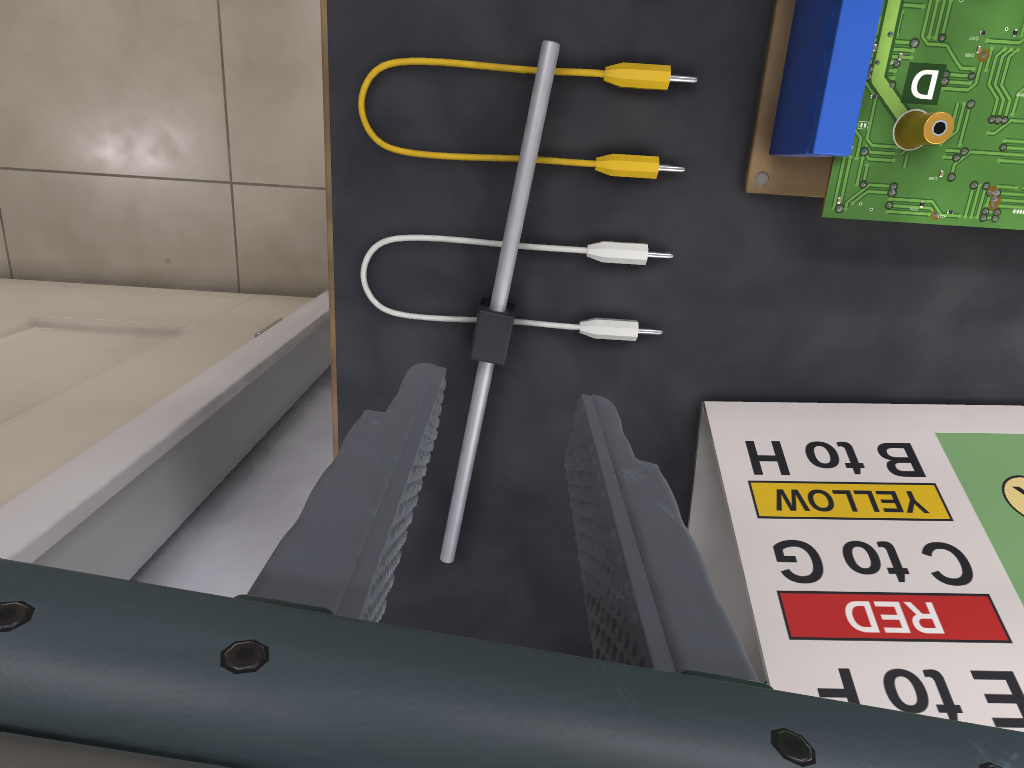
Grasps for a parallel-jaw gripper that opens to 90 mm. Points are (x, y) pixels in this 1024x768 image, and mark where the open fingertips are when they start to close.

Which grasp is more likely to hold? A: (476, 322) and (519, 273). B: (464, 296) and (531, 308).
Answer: B

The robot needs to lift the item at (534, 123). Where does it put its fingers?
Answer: [[455, 320], [531, 332]]

